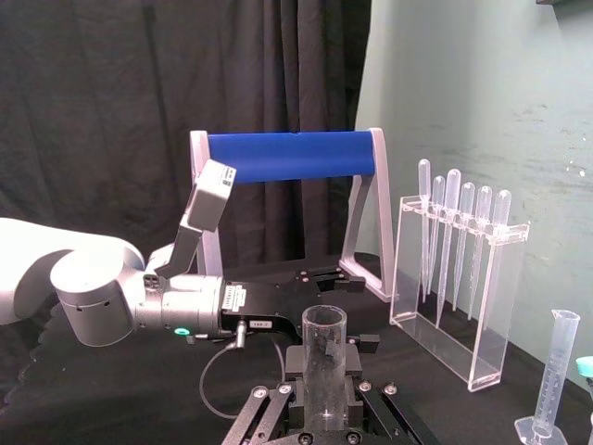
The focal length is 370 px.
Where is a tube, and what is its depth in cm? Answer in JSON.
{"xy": [324, 372], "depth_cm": 14.2}
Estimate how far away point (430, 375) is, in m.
0.431
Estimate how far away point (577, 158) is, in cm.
63.5
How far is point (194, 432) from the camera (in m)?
0.357
